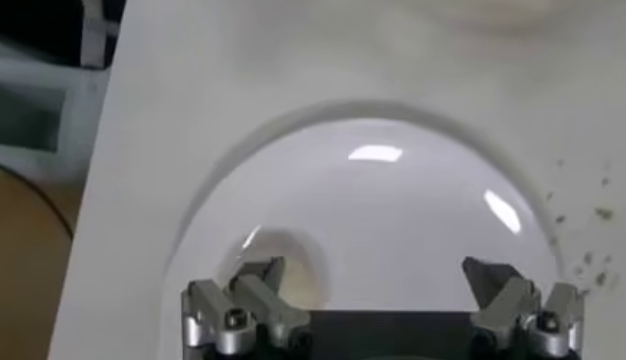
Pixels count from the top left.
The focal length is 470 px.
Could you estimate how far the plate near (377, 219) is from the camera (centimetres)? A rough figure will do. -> 40 cm
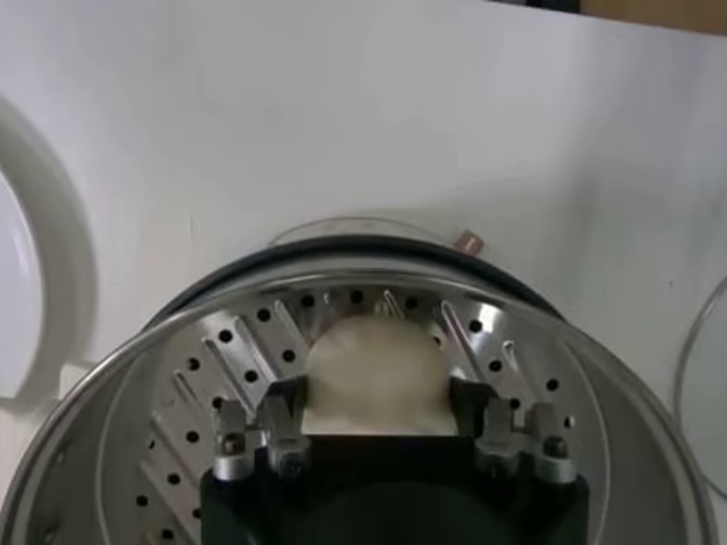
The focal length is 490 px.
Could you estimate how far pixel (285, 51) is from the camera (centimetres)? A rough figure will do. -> 35 cm
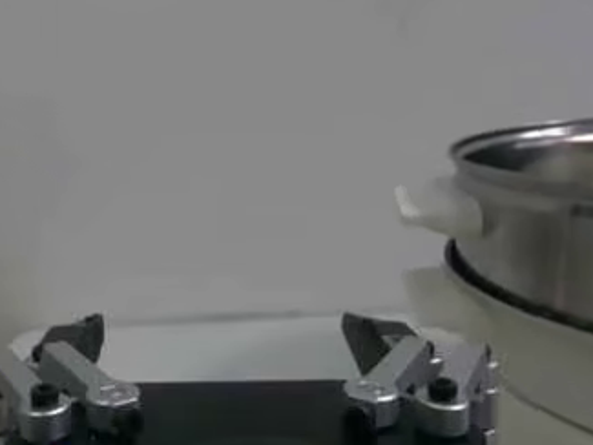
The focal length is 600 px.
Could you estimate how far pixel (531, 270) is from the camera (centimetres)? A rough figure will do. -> 32 cm
